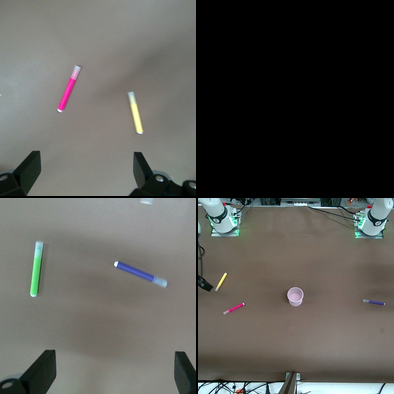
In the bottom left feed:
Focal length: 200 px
Prompt: What do the fingertips have to move, sideways, up/down and forward/back, to reach the green pen at <37, 269> (inches)? Return JSON. Positive means right and up and forward.
Response: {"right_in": -7.9, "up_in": 2.3, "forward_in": 12.0}

Prompt: Where is the purple pen at <140, 273> vertically relative to where my hand is pointing, in the wrist camera image (inches)? Return JSON. Positive means up.
Response: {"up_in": 1.9}

Prompt: Left or right: which way must the jaws travel to line up with the purple pen at <140, 273>? Return JSON.
Response: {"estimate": "right"}

Prompt: If we only count the gripper's forward direction, how far is the purple pen at <140, 273> from the fingertips (inches)? Return JSON.
Response: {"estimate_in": 12.4}

